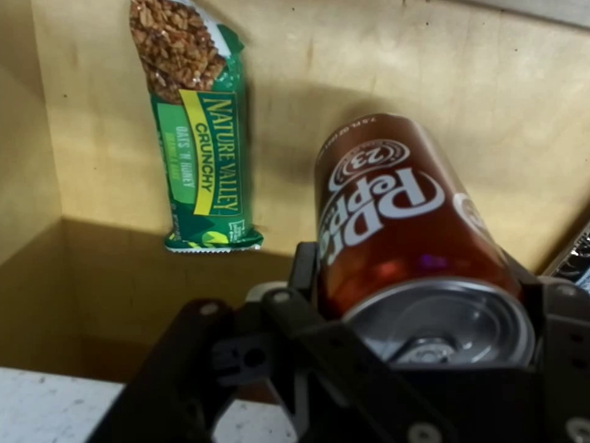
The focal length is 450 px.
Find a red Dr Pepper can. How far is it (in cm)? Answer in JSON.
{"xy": [419, 285], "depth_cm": 11.6}
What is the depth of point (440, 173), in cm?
15.3
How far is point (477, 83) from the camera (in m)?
0.213
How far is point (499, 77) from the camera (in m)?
0.211
